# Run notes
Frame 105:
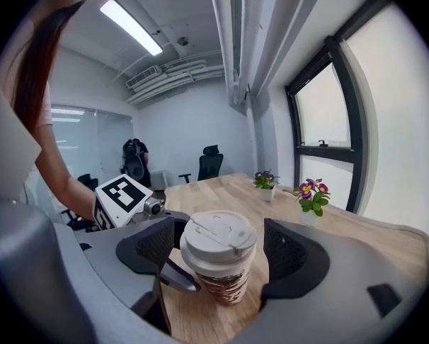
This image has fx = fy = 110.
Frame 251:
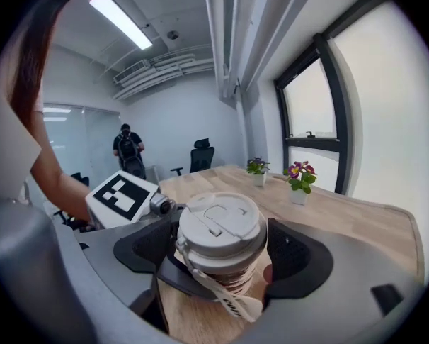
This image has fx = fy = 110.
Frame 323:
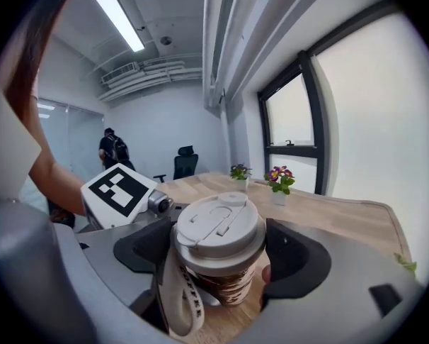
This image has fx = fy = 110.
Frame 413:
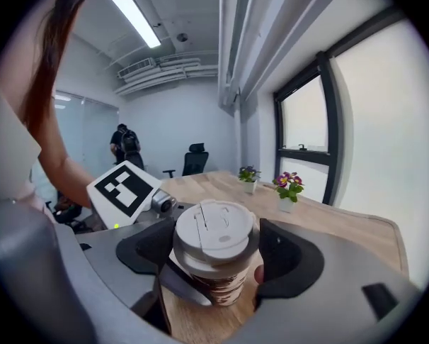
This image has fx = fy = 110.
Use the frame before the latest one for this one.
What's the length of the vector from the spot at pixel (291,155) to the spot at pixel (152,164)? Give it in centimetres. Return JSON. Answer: {"estimate_cm": 284}
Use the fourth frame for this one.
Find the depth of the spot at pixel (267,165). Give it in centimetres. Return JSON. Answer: {"estimate_cm": 149}
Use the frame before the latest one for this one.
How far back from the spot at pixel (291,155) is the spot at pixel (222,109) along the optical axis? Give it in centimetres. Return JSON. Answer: {"estimate_cm": 94}
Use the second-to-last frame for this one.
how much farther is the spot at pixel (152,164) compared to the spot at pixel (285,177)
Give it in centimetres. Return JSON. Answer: {"estimate_cm": 214}
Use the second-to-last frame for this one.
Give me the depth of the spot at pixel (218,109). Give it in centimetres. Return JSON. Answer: {"estimate_cm": 239}
